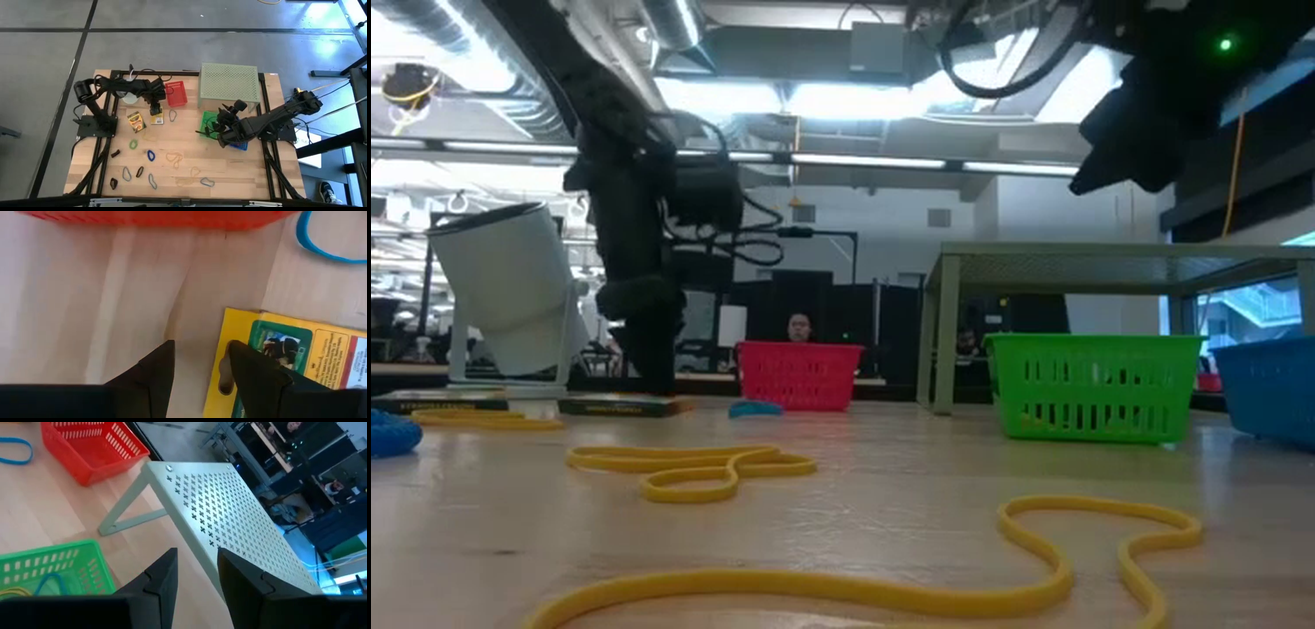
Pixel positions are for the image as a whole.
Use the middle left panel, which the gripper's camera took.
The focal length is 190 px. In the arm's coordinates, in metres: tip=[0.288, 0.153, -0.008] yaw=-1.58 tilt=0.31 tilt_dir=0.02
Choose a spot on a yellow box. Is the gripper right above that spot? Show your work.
Yellow box: at (298, 366)
Spot straight below the gripper: (202, 348)
Error right in the picture ~ 0.052 m
Error up in the picture ~ -0.008 m
Picture right, in the arm's axes = (cos(yaw), sin(yaw)) = (cos(-1.58), sin(-1.58)) = (-0.009, -1.000)
Picture up, in the arm's axes = (-sin(yaw), cos(yaw)) = (1.000, -0.009)
Move = error right * picture right + error up * picture up = 0.052 * (-0.009, -1.000) + (-0.008) * (1.000, -0.009) = (-0.008, -0.052) m
Target = tip + move = (0.288, 0.153) + (-0.008, -0.052) = (0.280, 0.101) m
Length of the move = sqrt((-0.008)**2 + (-0.052)**2) = 0.053 m
Lined up (within 0.02 m)? 0.053 >= 0.02, so no
